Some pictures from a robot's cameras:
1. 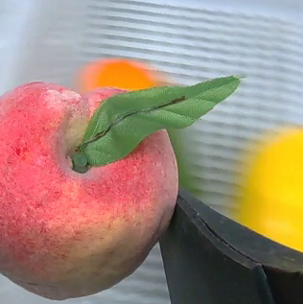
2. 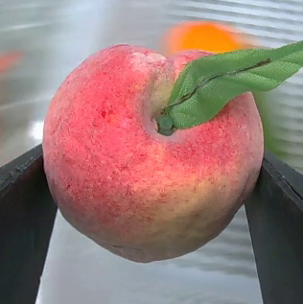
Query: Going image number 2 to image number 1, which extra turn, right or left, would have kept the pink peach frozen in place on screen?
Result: left
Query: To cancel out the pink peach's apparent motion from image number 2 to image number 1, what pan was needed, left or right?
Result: left
